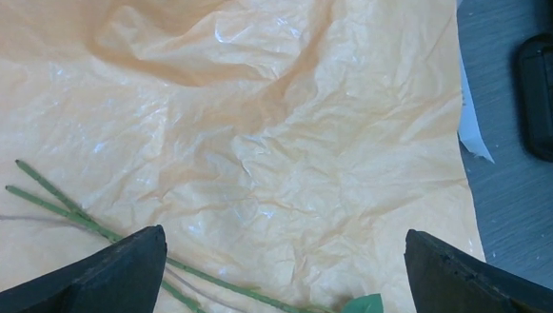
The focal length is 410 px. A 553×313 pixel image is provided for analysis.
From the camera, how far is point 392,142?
38.3cm

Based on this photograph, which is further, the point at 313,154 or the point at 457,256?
the point at 313,154

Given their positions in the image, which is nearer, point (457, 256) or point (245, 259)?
point (457, 256)

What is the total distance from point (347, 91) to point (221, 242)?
16.7cm

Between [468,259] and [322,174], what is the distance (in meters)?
0.264

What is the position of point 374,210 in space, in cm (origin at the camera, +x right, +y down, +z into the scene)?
(9.1, 5.0, 37.5)

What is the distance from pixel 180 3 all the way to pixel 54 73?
0.131 m

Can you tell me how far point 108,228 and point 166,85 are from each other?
0.133m

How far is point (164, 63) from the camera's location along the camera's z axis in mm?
349

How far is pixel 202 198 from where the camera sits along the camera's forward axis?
1.156ft

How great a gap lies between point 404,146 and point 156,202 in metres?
0.230

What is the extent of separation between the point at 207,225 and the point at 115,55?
16.0 cm

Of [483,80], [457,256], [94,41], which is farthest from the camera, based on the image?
[483,80]

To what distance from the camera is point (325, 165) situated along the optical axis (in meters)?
0.370

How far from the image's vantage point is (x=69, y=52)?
35.7 centimetres

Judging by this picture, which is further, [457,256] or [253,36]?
[253,36]

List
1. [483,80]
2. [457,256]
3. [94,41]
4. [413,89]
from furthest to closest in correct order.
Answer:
[483,80]
[413,89]
[94,41]
[457,256]

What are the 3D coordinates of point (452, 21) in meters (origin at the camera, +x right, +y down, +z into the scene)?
(0.158, -0.121, 0.370)

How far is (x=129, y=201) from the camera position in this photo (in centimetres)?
34.8

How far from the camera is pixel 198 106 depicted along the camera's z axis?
14.50 inches

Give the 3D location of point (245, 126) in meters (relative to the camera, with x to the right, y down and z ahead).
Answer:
(-0.026, -0.025, 0.353)

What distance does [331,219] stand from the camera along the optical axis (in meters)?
0.367

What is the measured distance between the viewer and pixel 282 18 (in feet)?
1.153
